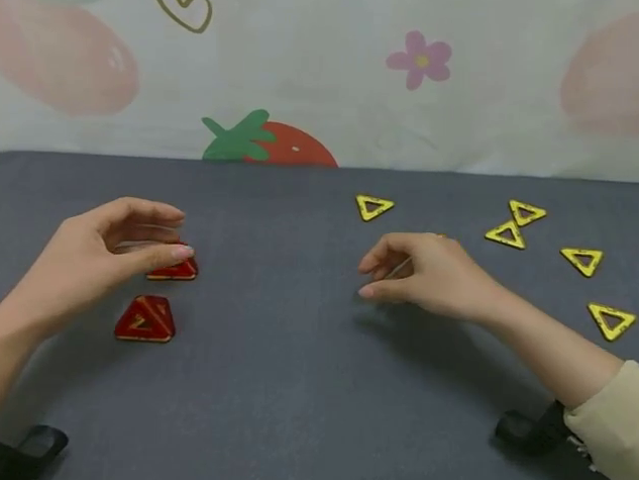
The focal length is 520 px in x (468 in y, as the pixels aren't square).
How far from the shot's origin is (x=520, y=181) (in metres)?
0.631

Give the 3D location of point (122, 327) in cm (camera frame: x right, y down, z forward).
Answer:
(-16.9, 8.4, 49.3)

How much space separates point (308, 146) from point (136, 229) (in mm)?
258

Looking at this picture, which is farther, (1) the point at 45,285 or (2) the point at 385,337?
(2) the point at 385,337

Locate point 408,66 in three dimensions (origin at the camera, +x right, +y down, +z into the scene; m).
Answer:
(0.097, -0.209, 0.543)

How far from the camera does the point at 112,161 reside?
0.674 m

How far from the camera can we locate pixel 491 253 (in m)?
0.545

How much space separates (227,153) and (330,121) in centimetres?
13.9

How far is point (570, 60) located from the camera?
50.5cm

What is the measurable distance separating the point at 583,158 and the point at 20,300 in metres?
0.590

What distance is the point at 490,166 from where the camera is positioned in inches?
24.99

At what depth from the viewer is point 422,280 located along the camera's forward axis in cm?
40.5

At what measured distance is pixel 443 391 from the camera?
446mm

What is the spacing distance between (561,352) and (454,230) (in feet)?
0.815

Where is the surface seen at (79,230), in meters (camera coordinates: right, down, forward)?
(-0.169, -0.008, 0.402)

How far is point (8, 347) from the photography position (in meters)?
0.357

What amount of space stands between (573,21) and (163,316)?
0.499 meters

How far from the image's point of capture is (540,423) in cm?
37.0

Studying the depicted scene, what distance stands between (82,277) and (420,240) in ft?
0.811
